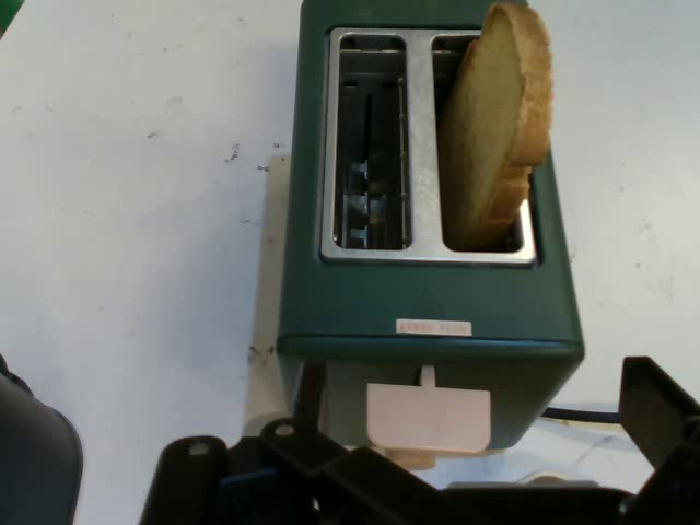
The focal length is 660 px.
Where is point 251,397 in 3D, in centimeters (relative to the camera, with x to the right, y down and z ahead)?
(-6.4, 8.8, 42.9)

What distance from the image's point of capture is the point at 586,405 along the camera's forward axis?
424 mm

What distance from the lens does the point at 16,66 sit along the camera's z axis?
23.02 inches

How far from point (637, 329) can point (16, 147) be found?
49.0cm

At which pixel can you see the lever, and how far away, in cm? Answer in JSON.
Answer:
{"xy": [427, 418], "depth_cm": 26.6}

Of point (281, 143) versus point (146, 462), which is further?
point (281, 143)

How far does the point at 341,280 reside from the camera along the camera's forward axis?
0.28 meters

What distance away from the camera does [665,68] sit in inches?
22.86

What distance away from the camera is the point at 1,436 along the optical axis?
31.3 cm

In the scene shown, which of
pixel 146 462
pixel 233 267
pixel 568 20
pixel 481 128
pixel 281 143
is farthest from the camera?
pixel 568 20

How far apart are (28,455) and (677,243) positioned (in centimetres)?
44.2

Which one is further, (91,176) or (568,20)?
(568,20)

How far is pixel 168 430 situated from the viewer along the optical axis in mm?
418

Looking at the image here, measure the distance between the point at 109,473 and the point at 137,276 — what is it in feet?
0.45

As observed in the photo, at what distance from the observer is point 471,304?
0.898 feet

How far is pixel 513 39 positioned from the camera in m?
0.28

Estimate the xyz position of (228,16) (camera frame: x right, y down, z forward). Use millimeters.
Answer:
(-114, -228, 619)

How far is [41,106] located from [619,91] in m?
0.49
